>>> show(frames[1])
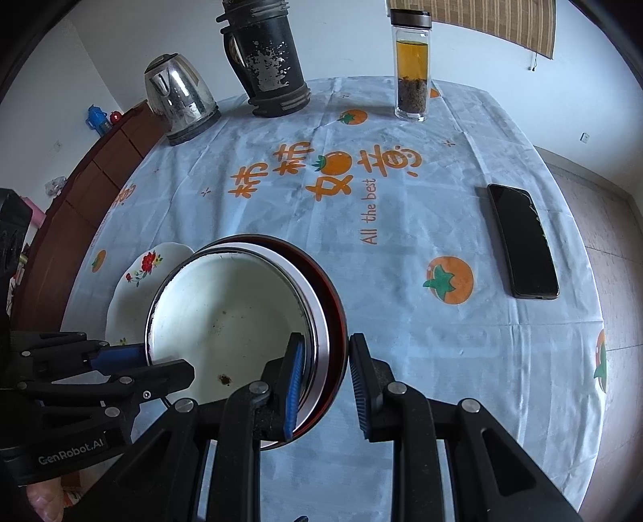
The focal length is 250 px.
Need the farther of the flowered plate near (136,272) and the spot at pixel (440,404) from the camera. flowered plate near (136,272)
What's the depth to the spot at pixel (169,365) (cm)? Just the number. 11.5
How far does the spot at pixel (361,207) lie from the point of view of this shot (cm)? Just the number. 28.8
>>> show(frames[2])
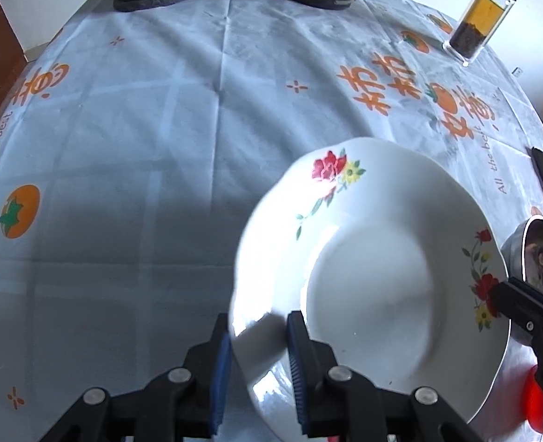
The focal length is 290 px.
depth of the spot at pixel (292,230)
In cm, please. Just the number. 13.6
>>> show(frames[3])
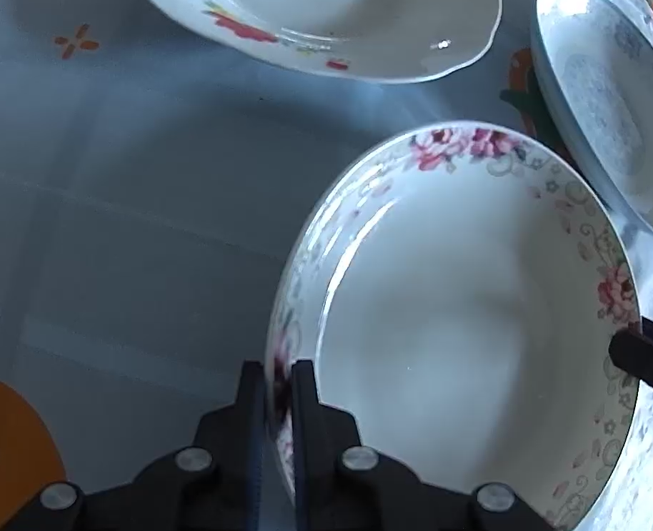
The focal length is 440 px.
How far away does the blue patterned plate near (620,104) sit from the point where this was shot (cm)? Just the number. 23.7
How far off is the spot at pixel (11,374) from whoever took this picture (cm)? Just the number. 11.9
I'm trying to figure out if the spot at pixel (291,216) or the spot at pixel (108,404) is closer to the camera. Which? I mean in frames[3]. spot at pixel (108,404)
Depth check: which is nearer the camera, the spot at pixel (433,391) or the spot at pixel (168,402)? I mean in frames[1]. spot at pixel (168,402)
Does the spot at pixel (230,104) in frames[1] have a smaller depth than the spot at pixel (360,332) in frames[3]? no
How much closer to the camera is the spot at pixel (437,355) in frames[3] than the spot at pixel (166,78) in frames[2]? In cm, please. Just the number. 9.4
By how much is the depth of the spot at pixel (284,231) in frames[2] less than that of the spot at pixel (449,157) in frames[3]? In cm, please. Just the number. 2.6
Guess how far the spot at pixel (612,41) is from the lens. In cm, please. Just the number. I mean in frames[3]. 23.7
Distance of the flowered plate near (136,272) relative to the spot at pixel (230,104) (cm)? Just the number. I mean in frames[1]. 57.5
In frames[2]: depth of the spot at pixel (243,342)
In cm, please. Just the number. 10.4
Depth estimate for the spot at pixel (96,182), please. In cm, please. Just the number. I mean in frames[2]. 20.6
